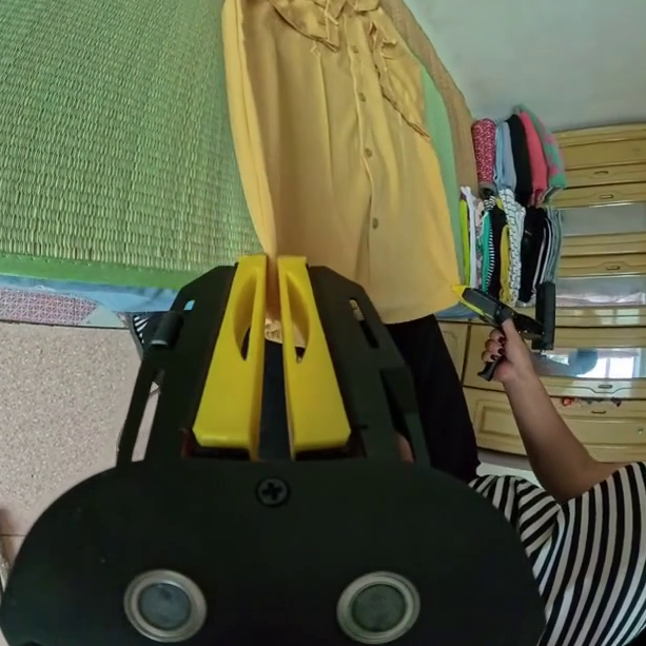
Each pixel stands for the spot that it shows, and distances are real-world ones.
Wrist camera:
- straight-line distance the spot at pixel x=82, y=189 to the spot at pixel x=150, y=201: 4.6 centimetres
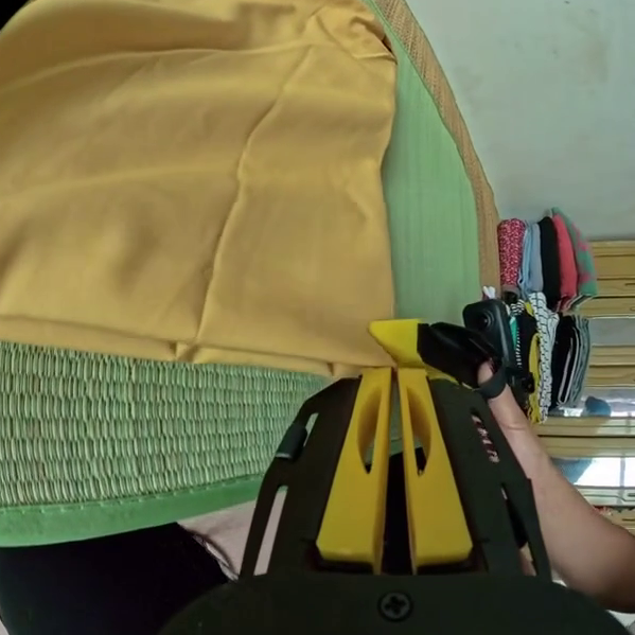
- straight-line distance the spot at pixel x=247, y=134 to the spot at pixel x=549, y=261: 118.6 centimetres
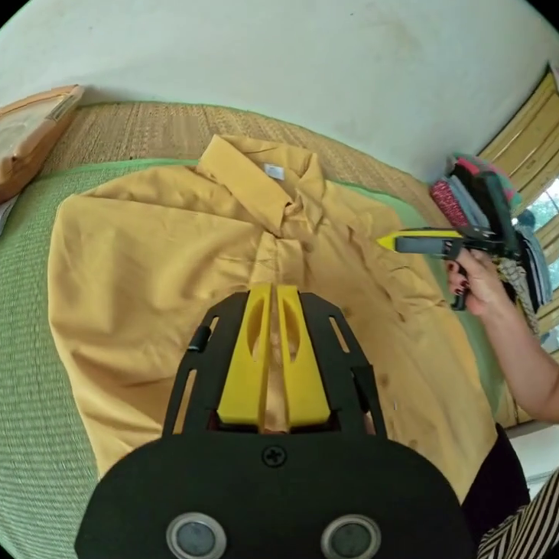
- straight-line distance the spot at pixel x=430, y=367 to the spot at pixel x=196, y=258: 33.9 centimetres
